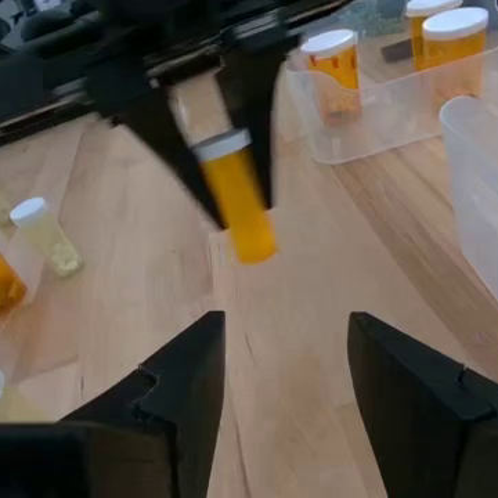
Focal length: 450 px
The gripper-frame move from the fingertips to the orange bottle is 1 inch left, 0 inches up and 4 inches forward.
